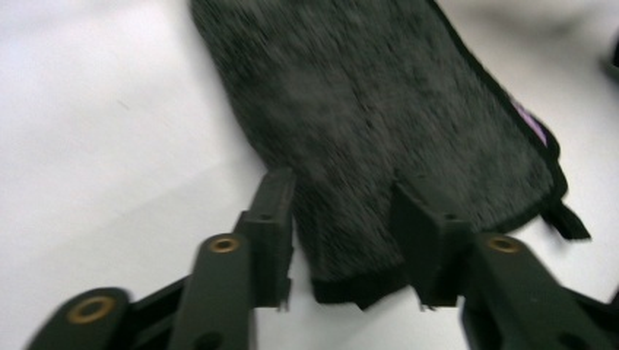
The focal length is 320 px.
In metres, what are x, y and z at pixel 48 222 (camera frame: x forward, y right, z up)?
(0.123, -0.102, -0.019)

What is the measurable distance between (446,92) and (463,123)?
0.070 ft

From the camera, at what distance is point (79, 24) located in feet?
0.525

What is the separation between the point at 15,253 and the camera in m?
0.116

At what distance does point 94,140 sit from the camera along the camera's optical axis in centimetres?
13.8

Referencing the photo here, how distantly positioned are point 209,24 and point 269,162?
3.55 inches

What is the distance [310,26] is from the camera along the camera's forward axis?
0.602ft

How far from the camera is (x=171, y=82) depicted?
0.158 metres

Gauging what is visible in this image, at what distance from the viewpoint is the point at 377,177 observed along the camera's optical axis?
15.4cm

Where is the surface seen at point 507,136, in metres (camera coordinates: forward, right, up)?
(0.182, 0.114, 0.023)

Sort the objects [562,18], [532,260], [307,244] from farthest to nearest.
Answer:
[562,18], [307,244], [532,260]

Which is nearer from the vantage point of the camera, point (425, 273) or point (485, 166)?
point (425, 273)

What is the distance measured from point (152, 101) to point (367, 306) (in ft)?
0.449

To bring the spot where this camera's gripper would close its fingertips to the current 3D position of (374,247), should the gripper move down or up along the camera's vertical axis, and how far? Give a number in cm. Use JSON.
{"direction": "down", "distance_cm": 2.2}

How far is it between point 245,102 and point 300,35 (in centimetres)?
5.4

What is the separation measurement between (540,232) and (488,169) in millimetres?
43

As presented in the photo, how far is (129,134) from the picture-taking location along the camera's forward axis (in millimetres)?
143

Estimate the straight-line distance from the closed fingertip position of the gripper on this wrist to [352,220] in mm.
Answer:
25

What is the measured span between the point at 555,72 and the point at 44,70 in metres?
0.308

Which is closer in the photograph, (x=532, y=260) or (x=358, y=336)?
(x=532, y=260)

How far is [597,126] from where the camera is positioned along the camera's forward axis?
210 millimetres

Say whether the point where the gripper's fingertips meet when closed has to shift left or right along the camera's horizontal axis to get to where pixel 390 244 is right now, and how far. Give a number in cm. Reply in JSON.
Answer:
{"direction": "right", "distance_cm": 2.4}

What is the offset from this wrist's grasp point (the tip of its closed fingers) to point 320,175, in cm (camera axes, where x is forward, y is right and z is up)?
(3.1, -0.5, 0.7)

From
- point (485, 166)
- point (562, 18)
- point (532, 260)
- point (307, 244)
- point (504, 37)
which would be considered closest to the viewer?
point (532, 260)

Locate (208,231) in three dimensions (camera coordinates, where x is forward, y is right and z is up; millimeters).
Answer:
(134, -43, -24)

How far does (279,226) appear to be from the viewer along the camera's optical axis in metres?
0.075

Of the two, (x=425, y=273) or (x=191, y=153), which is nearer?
(x=425, y=273)
